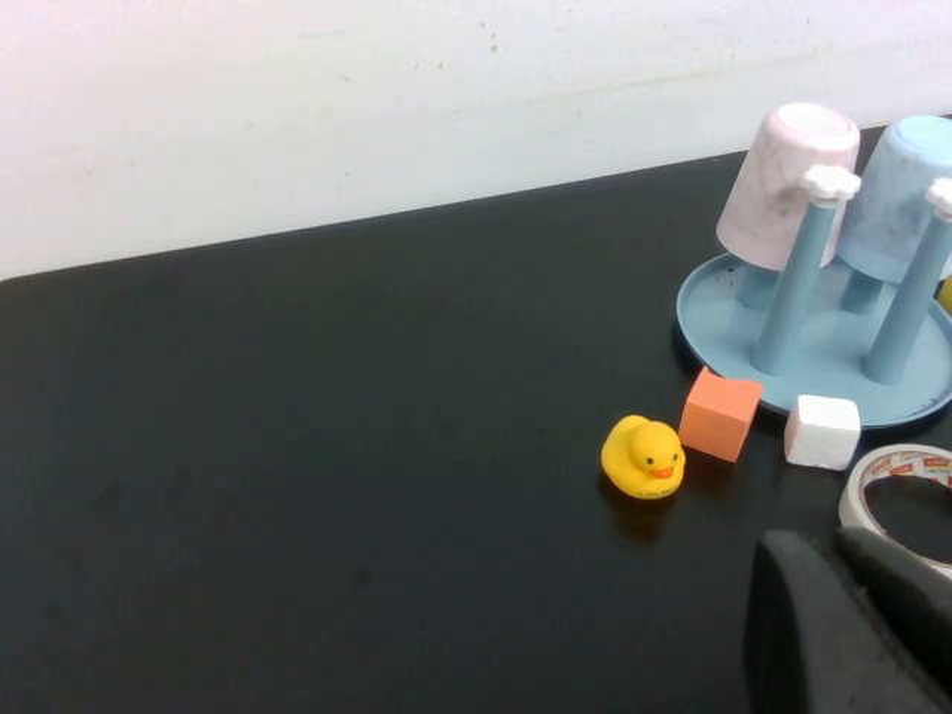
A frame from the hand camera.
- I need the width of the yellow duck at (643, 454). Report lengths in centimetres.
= 4.7
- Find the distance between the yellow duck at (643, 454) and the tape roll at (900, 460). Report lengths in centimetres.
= 16.7
